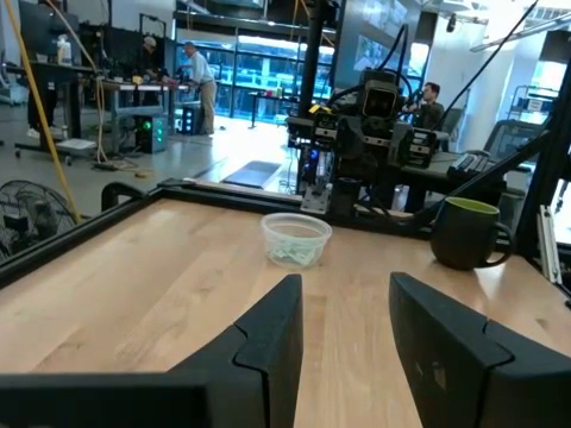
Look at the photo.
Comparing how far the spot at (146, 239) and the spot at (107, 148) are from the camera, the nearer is the spot at (146, 239).
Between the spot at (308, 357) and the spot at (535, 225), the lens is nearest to the spot at (308, 357).
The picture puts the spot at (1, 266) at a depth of 44.7 centimeters.
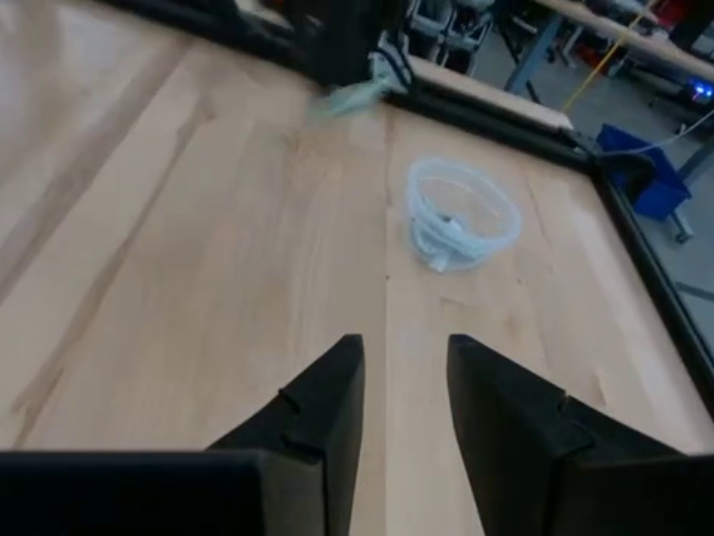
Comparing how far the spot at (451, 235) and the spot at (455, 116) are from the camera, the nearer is the spot at (451, 235).
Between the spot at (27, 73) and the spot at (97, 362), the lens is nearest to the spot at (97, 362).
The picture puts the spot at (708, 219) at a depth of 302.4 centimeters.
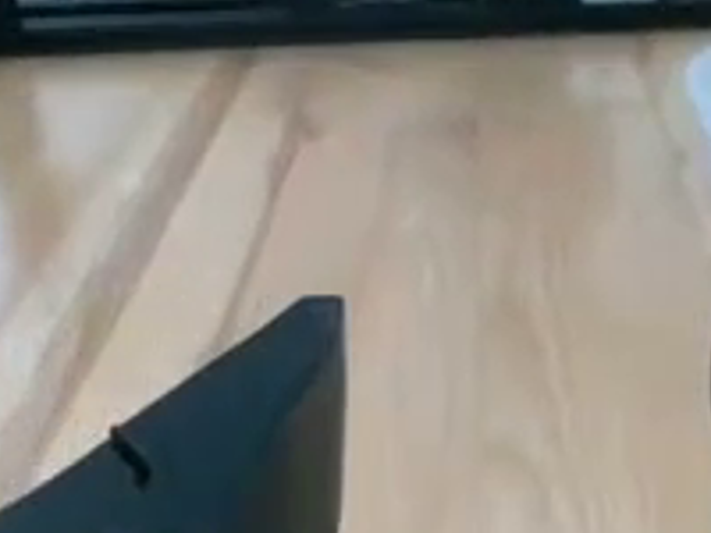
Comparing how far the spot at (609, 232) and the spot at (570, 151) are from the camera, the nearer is the spot at (609, 232).
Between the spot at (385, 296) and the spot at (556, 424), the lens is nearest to the spot at (556, 424).
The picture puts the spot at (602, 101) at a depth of 61.1 centimeters.
